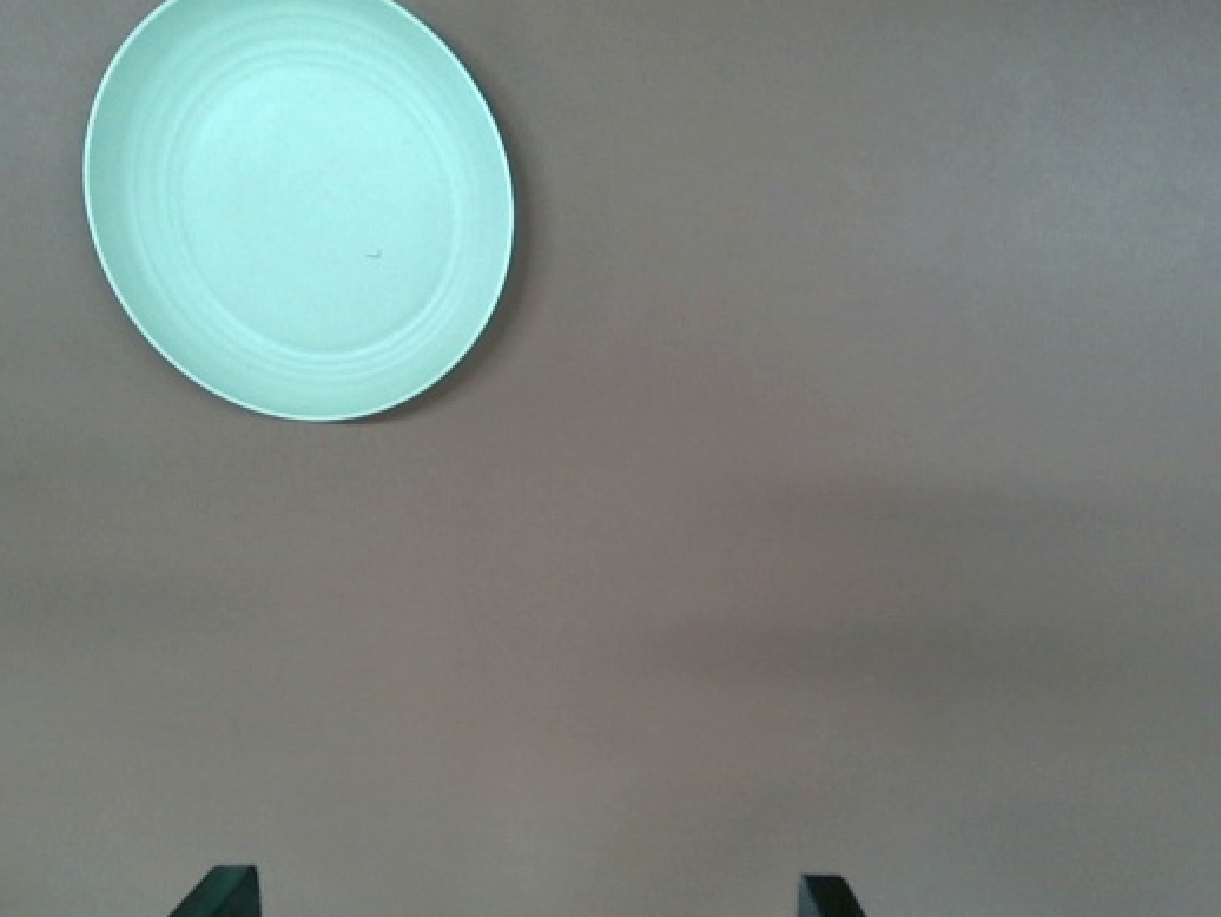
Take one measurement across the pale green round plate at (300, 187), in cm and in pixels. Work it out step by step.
Actual size: about 22.5 cm
Edge pixels: (88, 203), (512, 203)
Size in the image = 512 - 88 = 424 px
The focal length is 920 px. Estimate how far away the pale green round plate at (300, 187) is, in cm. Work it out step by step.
Depth = focal length * actual size / size in the image = 920 * 22.5 / 424 = 48.8 cm
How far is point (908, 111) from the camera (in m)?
0.499
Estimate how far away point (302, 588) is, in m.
0.580
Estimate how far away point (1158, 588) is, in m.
0.596
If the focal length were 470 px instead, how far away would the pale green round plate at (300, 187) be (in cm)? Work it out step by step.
Depth = focal length * actual size / size in the image = 470 * 22.5 / 424 = 24.9 cm
